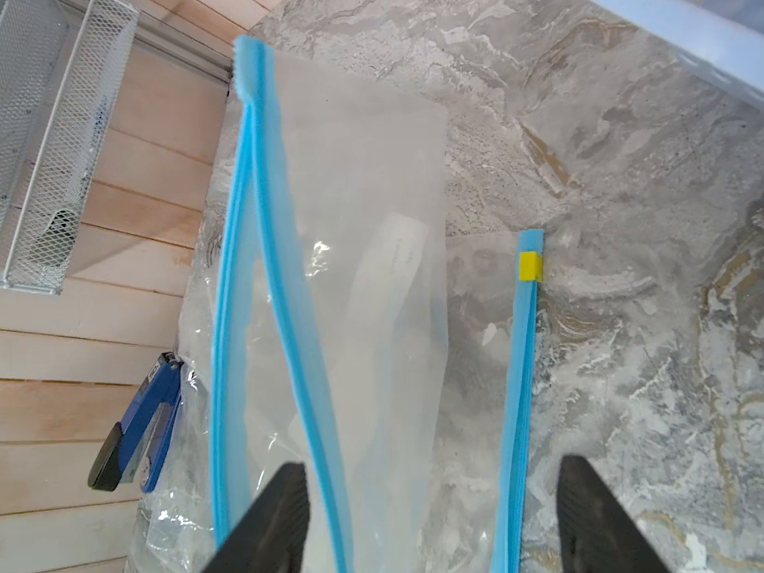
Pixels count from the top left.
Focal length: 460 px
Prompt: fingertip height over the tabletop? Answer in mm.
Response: 133

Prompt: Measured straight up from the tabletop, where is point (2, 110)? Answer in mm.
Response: 218

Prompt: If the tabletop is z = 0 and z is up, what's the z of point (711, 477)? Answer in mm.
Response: 0

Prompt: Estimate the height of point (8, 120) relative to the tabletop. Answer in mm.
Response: 212

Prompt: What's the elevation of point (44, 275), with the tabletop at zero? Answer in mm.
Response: 147

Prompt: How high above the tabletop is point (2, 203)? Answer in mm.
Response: 195

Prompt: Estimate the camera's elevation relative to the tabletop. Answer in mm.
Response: 211

